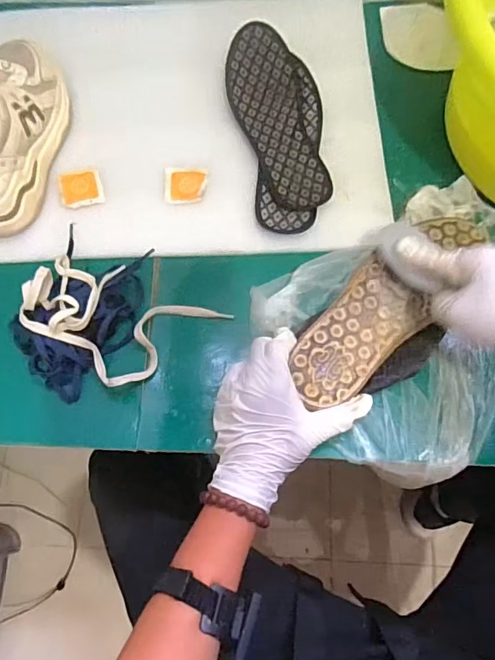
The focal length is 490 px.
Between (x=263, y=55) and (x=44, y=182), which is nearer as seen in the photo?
(x=44, y=182)

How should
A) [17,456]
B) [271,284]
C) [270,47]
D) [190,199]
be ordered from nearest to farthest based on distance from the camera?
[271,284]
[190,199]
[270,47]
[17,456]

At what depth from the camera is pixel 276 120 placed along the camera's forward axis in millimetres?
593

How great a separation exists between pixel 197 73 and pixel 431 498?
0.897 meters

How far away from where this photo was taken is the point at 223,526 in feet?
1.322

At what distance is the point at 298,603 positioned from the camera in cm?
51.2

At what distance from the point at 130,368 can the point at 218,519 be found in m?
0.174

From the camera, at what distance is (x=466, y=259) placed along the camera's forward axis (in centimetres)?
41.2

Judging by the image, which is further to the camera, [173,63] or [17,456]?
[17,456]

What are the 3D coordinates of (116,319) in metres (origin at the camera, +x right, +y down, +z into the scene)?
(-0.135, -0.009, 0.498)

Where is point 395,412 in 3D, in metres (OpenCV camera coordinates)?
(0.144, 0.083, 0.476)

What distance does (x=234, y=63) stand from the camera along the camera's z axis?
2.007ft

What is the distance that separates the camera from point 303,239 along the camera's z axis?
21.25 inches

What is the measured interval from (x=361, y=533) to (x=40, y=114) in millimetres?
1023

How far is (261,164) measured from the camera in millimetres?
568

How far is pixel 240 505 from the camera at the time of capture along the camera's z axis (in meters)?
0.397

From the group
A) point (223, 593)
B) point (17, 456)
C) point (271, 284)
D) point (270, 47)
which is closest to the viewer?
point (223, 593)

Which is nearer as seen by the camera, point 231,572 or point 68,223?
point 231,572

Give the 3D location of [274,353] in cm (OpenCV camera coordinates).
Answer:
(2.3, 2.2, 43.5)

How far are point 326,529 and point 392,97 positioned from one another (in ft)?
2.896

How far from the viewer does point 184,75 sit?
0.604m

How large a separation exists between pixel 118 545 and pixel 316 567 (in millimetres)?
632

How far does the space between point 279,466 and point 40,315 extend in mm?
280
